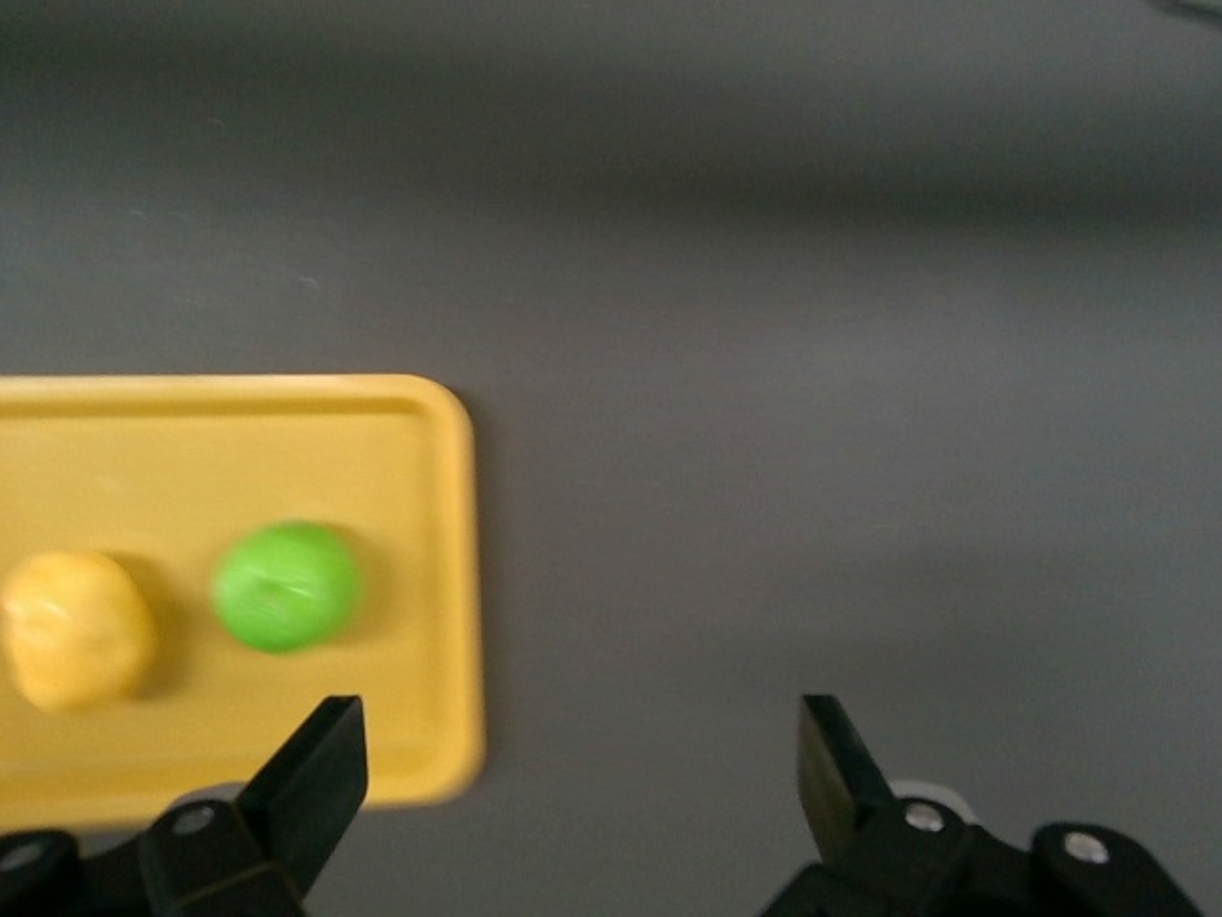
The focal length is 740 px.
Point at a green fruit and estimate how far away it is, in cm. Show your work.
Position in the image: (287, 587)
Edge pixels: (258, 531), (313, 642)
Size in pixels = √((313 - 258)² + (642 - 531)²) = 124 px
Real size ≈ 7.2 cm
Distance from the camera = focal length · real size / size in pixels = 740 · 7.2 / 124 = 43.0 cm
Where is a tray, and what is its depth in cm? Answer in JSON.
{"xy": [142, 469], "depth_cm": 45.1}
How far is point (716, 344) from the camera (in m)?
0.492
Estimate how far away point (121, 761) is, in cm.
46.0
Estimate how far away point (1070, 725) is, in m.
0.544
